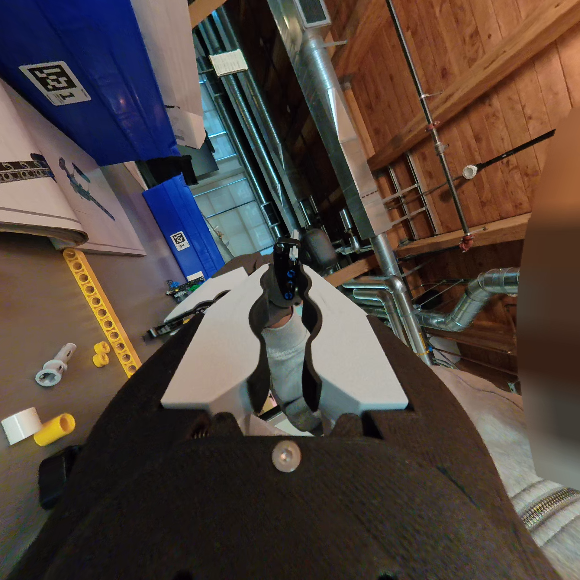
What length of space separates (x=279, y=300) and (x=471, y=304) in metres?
2.584

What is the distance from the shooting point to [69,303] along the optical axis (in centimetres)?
13.3

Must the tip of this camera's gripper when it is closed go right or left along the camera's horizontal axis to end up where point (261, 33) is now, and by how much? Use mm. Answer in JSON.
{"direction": "left", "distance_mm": 475}

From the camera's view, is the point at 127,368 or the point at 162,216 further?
the point at 162,216

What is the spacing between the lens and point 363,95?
321.0 cm

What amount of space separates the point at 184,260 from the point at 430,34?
3253mm

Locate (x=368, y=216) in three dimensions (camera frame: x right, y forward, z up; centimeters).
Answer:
(92.9, 286.0, 86.5)

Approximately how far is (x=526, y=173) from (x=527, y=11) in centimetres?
107.9

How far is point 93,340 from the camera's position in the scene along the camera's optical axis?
137 millimetres

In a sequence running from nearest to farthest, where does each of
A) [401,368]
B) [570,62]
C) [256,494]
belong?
[256,494] → [401,368] → [570,62]

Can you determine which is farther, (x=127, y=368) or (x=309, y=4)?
(x=309, y=4)

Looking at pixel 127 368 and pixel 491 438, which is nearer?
pixel 127 368

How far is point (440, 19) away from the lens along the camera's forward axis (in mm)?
2148

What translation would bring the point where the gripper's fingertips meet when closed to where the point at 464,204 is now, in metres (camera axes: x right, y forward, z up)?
(1.898, 2.495, 0.921)

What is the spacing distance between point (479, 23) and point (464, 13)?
17.3 centimetres

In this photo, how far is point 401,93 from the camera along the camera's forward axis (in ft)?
8.988

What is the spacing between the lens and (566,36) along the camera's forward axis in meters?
1.597

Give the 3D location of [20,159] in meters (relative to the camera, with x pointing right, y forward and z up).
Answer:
(-0.126, 0.114, 0.061)

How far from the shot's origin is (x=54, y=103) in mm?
211

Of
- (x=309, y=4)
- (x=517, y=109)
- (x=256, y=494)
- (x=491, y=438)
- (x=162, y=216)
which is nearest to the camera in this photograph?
(x=256, y=494)

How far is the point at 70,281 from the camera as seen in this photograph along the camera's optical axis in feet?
0.466

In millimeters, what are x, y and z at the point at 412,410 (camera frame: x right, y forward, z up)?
(32, 63, -31)

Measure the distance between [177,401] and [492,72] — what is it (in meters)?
2.735

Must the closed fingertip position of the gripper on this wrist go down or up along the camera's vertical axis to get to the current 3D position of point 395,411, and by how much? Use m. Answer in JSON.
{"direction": "down", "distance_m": 0.046}

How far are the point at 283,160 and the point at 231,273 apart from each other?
527.3 centimetres

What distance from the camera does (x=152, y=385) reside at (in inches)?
2.67

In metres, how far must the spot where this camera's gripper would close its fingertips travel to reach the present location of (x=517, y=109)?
2.939
